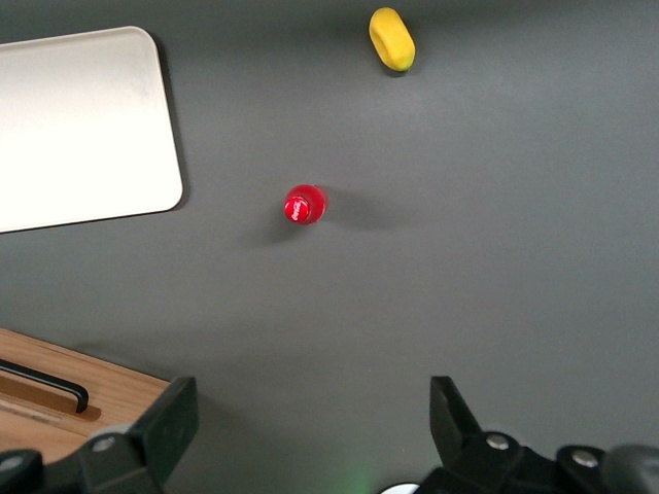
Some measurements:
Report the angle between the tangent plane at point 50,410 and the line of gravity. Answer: Roughly 1°.
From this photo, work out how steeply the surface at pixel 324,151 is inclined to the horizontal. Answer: Roughly 0°.
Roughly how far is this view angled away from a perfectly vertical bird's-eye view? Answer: Roughly 9°.
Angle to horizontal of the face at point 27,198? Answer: Roughly 1°.
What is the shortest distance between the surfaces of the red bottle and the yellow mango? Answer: Roughly 19.3 cm.
